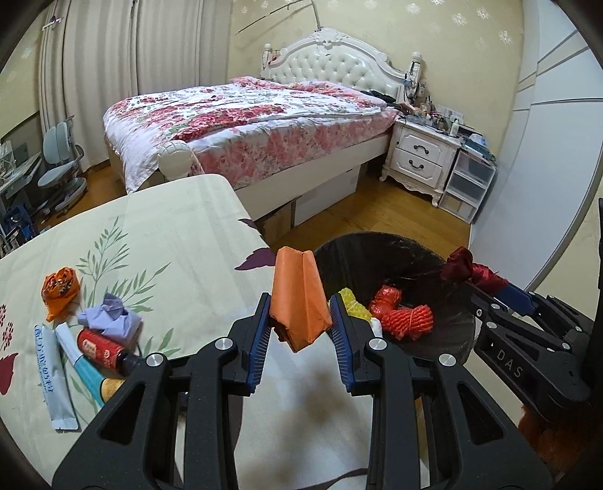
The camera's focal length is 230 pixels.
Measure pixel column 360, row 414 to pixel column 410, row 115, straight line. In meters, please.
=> around 1.980 meters
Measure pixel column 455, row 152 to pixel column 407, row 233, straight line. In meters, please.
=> around 0.740 meters
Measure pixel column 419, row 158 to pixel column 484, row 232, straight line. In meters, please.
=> around 0.771 meters
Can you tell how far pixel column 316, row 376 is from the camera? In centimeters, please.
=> around 15.1 centimeters
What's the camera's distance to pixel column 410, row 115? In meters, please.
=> around 1.514 meters
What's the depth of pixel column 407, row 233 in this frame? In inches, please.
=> around 52.3 inches
